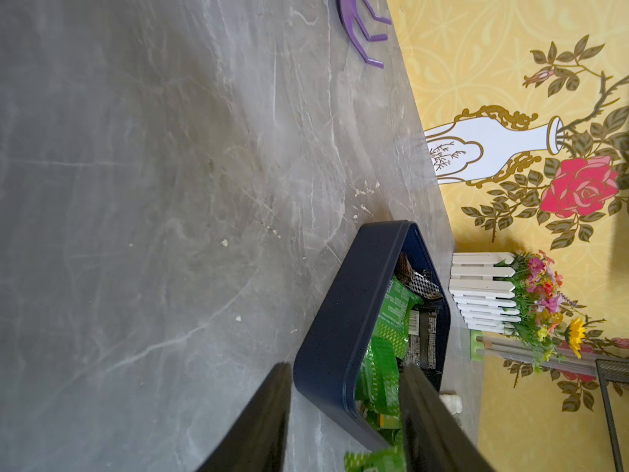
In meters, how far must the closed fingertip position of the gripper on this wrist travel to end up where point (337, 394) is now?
0.114

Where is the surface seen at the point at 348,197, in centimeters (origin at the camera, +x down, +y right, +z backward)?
(-4.1, 4.0, -29.1)

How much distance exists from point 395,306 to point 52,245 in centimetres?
27.7

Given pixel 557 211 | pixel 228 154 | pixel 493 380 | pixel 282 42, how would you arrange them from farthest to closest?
1. pixel 493 380
2. pixel 557 211
3. pixel 282 42
4. pixel 228 154

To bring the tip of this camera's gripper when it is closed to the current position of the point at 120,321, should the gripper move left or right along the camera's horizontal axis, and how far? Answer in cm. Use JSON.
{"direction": "left", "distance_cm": 10.7}

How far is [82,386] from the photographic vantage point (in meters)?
0.134

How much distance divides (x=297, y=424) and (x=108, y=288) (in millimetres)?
171

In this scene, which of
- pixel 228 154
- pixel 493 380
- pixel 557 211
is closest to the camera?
pixel 228 154

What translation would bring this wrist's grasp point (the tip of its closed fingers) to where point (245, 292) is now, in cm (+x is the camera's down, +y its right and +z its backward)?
(-1.1, -5.8, -9.9)

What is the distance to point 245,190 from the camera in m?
0.198

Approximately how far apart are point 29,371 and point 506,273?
619 millimetres

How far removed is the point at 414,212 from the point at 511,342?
0.681 meters

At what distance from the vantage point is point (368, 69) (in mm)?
336

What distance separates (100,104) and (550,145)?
23.25 inches

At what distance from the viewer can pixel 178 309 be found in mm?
164

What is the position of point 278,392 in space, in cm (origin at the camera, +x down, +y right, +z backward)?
(4.6, -1.1, -8.6)

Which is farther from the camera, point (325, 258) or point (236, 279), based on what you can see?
point (325, 258)

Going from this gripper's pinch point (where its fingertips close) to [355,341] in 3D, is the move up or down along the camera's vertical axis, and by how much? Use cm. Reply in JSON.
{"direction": "down", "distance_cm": 2.9}

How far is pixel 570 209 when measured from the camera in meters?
0.461

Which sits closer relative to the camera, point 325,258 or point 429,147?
point 325,258

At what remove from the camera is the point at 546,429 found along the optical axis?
649 mm

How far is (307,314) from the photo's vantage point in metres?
0.237

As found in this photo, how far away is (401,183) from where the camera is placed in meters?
0.396

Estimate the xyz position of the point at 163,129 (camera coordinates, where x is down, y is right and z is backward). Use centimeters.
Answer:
(-5.8, -8.7, -16.1)

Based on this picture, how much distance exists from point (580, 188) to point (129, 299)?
2.155ft

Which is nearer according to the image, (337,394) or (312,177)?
(337,394)

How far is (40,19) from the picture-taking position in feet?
0.420
